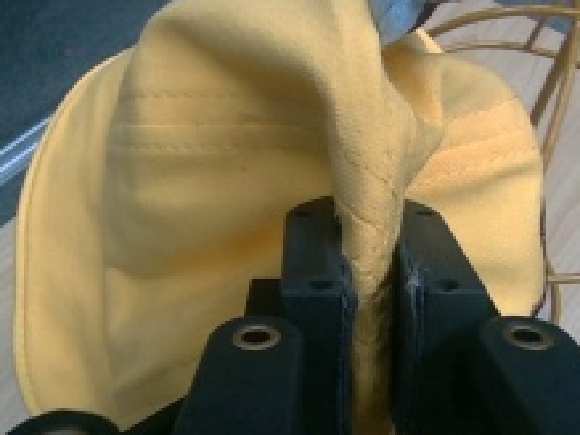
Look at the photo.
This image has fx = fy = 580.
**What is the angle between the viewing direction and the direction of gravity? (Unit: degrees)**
32°

